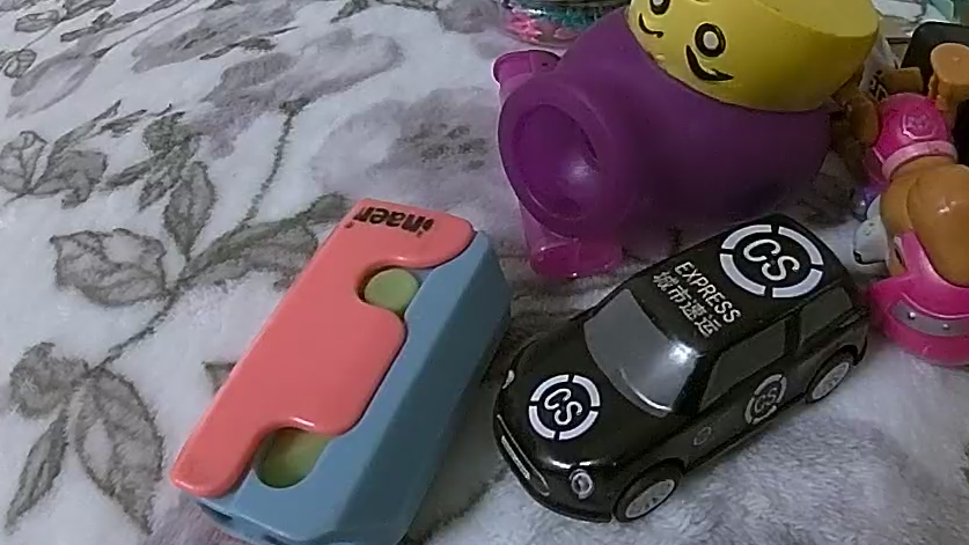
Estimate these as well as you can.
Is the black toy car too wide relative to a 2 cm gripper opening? yes
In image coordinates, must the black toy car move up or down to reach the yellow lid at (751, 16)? up
